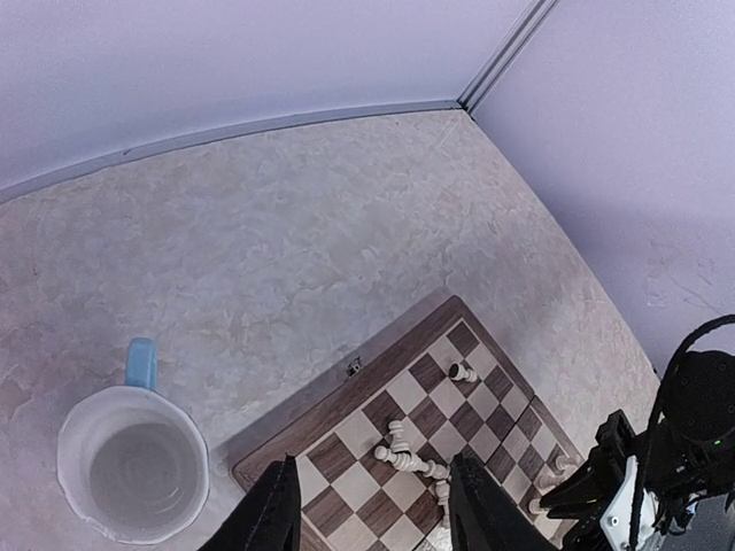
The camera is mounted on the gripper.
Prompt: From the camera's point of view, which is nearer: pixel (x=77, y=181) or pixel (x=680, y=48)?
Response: Pixel (x=77, y=181).

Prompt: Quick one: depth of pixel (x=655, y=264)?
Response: 23.9 in.

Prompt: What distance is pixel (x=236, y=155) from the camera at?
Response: 17.0 in.

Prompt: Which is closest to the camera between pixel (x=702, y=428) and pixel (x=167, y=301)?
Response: Pixel (x=702, y=428).

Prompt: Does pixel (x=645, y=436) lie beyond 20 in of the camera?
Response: No.

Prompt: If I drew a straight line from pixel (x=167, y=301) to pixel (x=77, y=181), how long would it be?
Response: 6.6 in.

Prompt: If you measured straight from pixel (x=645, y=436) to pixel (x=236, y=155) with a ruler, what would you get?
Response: 18.1 in.

